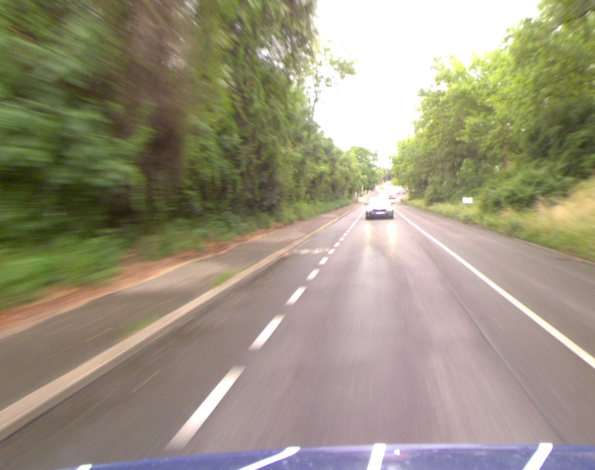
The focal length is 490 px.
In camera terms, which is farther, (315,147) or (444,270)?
(315,147)

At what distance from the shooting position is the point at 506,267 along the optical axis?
35.0 feet

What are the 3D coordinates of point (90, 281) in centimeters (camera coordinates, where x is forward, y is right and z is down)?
(859, -316, 70)

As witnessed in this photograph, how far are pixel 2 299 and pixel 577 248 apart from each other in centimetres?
1278

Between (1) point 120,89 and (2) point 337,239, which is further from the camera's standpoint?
(2) point 337,239

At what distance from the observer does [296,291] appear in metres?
8.76

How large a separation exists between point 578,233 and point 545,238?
8.68 feet

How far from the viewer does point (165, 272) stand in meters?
10.4

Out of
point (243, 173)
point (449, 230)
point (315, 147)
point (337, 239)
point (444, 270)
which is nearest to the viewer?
point (444, 270)

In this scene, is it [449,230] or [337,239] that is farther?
[449,230]

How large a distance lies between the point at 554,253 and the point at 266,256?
8275 mm

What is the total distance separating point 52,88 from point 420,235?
44.0ft

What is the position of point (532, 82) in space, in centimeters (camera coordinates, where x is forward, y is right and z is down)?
(2059, 1086, -696)

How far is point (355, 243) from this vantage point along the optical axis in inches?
654

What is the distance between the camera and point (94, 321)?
271 inches

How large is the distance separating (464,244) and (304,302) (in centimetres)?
928

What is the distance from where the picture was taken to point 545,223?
624 inches

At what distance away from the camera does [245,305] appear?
793 centimetres

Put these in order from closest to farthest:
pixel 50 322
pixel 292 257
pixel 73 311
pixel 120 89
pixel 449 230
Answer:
pixel 50 322
pixel 73 311
pixel 120 89
pixel 292 257
pixel 449 230

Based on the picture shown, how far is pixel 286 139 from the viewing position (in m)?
17.4

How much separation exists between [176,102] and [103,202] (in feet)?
7.59

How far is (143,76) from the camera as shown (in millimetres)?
8797

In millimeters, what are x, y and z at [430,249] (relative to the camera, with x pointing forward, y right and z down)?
(14058, 3998, 424)
